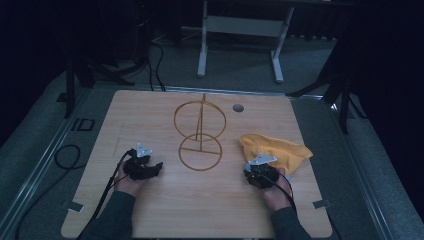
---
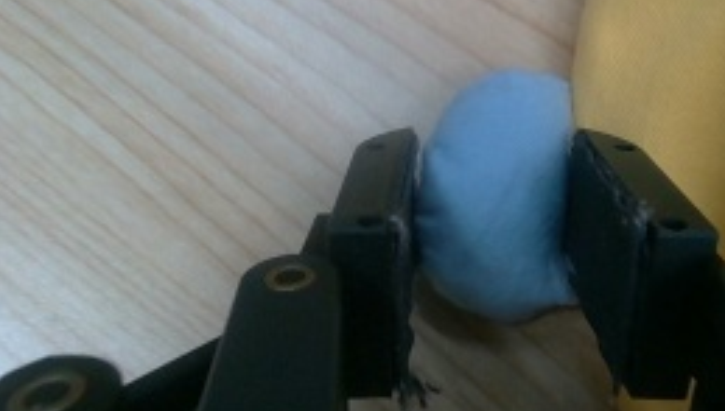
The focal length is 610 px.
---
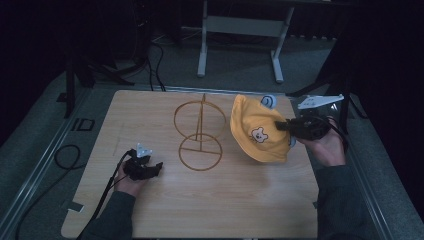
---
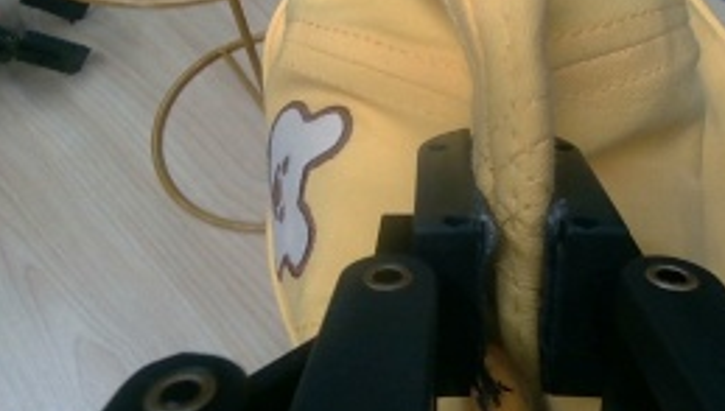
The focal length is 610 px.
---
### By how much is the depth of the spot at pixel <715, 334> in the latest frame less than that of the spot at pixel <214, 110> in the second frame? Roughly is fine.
60 mm

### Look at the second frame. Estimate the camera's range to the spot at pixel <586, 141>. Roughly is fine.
86 mm

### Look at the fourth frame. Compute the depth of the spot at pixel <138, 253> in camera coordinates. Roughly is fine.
375 mm

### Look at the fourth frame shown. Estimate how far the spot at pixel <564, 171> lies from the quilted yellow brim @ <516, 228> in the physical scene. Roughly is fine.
12 mm

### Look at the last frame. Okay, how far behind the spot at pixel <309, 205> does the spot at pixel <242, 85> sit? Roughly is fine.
288 mm

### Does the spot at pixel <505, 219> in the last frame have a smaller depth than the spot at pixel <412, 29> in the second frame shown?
yes

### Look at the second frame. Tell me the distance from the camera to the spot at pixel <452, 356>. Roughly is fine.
108 mm

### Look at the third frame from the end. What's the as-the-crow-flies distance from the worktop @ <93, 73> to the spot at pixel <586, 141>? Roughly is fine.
92 mm

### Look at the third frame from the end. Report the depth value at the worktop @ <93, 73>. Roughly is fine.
121 mm

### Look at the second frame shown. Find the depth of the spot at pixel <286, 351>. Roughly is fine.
59 mm

